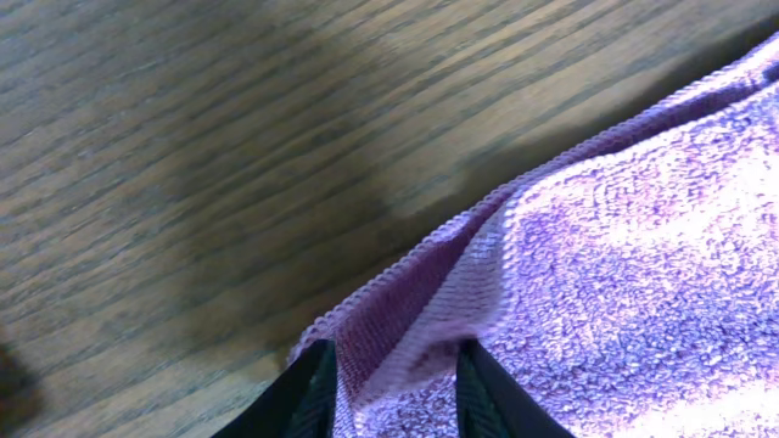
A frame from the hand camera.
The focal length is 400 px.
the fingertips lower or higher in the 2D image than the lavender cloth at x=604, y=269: lower
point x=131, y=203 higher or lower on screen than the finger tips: higher
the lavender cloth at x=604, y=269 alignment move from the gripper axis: 63 millimeters to the right, then 8 millimeters up
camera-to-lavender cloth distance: 116 millimeters
